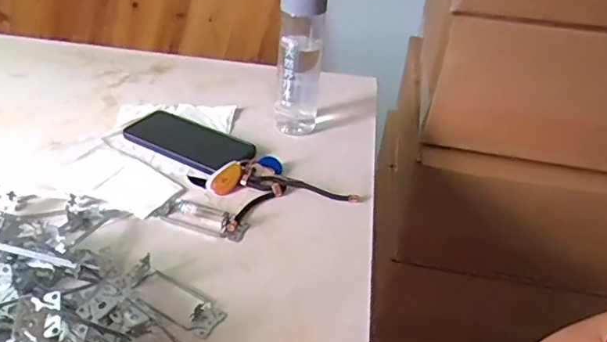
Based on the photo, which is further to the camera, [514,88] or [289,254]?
[514,88]

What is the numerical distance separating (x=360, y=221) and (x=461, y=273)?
0.450 metres

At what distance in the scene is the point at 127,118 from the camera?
69.4 centimetres

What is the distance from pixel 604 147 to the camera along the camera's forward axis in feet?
2.790

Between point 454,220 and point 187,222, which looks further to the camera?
point 454,220

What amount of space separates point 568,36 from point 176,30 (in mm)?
1100

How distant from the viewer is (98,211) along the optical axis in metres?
0.534

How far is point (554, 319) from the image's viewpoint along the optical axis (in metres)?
0.960

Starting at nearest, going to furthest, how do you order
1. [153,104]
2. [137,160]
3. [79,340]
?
[79,340] < [137,160] < [153,104]

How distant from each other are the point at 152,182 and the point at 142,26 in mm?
1027

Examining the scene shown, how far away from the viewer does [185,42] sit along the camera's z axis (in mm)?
1559

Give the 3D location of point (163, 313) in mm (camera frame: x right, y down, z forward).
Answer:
(-119, 122, 445)

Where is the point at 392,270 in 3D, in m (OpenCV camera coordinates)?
(0.160, 0.180, 0.973)

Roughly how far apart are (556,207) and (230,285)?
579 mm

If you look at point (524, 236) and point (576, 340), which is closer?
point (576, 340)

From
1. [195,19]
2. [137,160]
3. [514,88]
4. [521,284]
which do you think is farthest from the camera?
[195,19]

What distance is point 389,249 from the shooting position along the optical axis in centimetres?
95.5

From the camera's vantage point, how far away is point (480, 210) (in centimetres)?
86.7

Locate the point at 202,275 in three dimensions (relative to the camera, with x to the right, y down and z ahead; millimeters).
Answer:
(-95, 98, 489)

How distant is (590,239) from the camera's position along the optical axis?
86.6cm

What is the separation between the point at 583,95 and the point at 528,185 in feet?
0.486

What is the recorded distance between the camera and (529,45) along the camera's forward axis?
75.1 centimetres

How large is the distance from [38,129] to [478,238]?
2.278ft
